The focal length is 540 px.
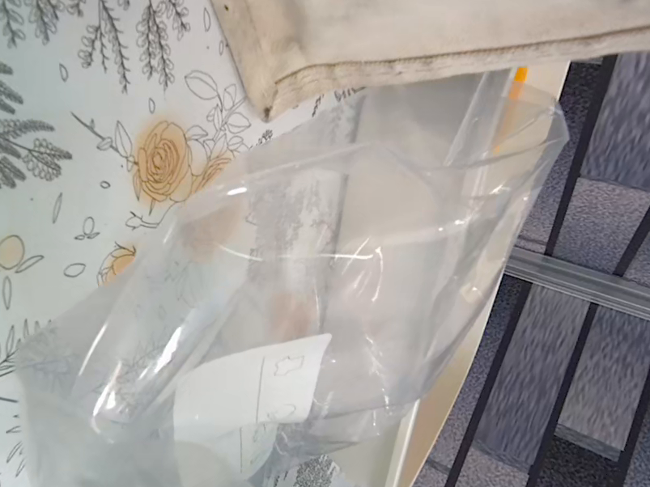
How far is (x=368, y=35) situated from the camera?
0.637 feet

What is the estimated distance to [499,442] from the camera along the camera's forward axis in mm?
846

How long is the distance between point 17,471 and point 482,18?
0.198m

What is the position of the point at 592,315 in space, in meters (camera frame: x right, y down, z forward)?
(0.389, 0.105, 0.910)

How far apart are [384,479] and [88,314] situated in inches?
10.84

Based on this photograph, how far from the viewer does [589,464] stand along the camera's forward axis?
0.817 m

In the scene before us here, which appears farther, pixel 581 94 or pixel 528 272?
pixel 528 272

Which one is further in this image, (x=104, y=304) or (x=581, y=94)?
(x=581, y=94)

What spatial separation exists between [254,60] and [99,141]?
7.8cm

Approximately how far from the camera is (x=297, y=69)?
229 mm

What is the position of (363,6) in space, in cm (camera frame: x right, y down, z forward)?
(0.9, -6.6, 17.3)

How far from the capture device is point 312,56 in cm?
21.7

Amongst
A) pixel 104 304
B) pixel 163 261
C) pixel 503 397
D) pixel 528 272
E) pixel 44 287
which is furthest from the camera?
pixel 528 272

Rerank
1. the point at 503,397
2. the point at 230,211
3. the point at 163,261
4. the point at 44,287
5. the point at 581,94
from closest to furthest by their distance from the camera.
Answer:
1. the point at 44,287
2. the point at 163,261
3. the point at 230,211
4. the point at 581,94
5. the point at 503,397

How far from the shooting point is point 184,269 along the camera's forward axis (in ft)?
0.701

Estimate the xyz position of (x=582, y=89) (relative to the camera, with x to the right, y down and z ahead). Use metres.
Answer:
(0.253, -0.145, 0.630)

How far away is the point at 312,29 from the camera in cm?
19.2

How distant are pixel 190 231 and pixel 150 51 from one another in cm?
6.9

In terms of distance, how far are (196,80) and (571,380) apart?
81.9 centimetres

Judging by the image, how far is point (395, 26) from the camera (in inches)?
7.31

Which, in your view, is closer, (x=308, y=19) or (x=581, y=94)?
(x=308, y=19)

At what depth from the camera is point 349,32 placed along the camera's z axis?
192 millimetres

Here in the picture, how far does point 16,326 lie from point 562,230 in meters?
0.824
